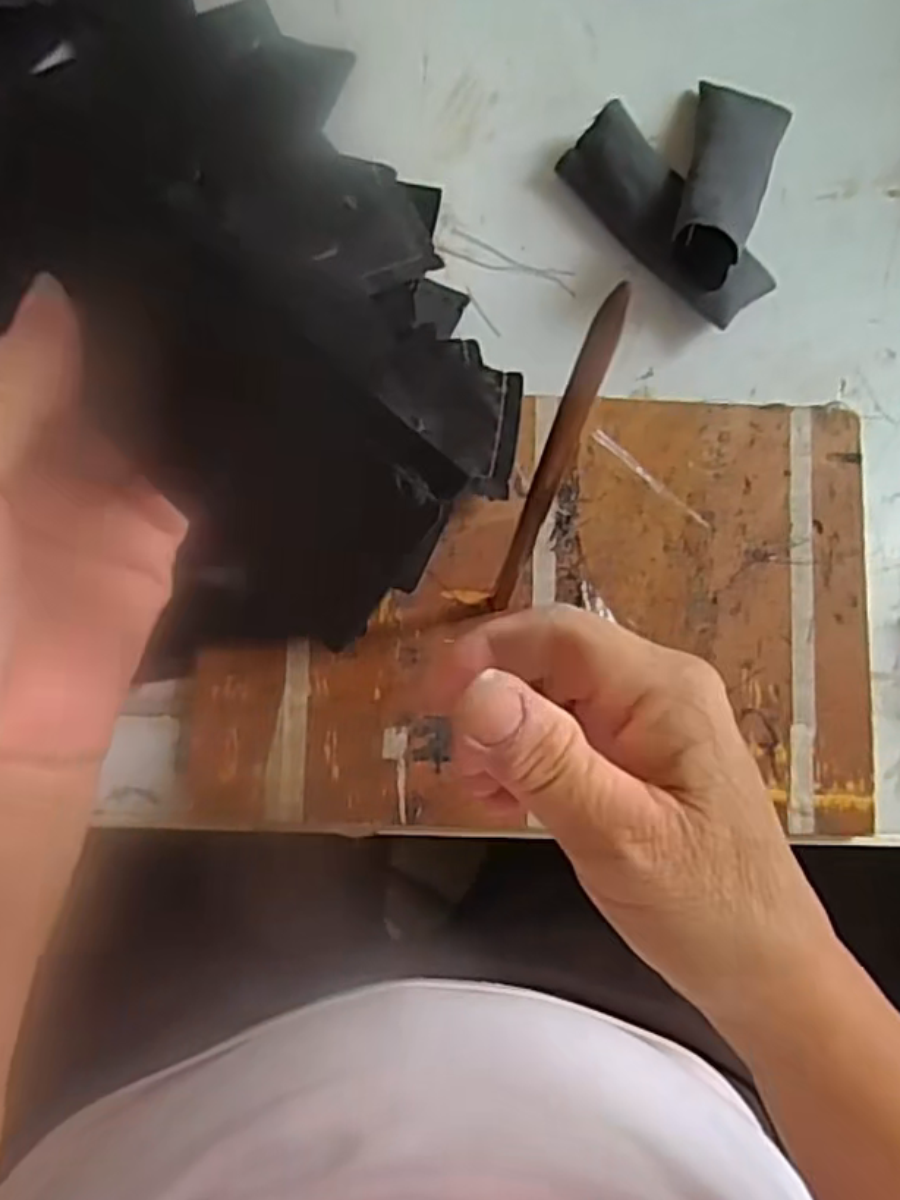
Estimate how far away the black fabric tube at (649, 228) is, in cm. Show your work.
Edges: (582, 132), (740, 312)
Physical span ~ 10.5 cm
Span in the image = sqrt((740 - 582)**2 + (312 - 132)**2) = 240 px
Focal length ~ 850 px
Depth = focal length * physical span / span in the image = 850 * 10.5 / 240 = 37.2 cm
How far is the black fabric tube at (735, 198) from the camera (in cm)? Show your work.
Edges: (753, 95), (693, 283)
Physical span ~ 8.5 cm
Span in the image = sqrt((753 - 693)**2 + (283 - 95)**2) = 197 px
Depth = focal length * physical span / span in the image = 850 * 8.5 / 197 = 36.7 cm
